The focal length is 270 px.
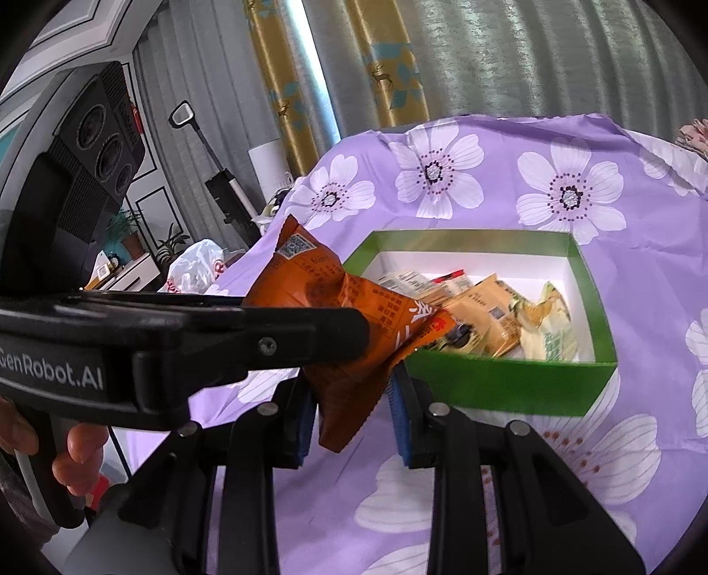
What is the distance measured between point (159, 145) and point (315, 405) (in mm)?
2625

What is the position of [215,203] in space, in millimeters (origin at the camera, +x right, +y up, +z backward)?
(-1022, 624, -1727)

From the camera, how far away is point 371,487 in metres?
0.162

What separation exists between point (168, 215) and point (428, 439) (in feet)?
8.592

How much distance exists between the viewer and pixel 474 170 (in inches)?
18.86

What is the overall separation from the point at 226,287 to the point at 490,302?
460 mm

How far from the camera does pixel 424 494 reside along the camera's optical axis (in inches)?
5.80

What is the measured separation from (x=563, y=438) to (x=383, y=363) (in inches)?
7.00

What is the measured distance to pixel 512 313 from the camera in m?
0.225

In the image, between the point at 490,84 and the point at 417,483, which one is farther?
the point at 490,84

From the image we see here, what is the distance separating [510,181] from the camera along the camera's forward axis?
1.446ft

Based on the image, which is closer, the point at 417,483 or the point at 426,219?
the point at 417,483

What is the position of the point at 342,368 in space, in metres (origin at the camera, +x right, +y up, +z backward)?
(-0.005, -0.028, -0.094)

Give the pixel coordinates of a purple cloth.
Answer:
(641, 274)

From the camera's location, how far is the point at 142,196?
1.683m

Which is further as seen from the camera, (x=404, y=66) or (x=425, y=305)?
(x=404, y=66)

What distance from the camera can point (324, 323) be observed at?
80 millimetres

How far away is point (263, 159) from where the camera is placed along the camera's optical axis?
1073 mm
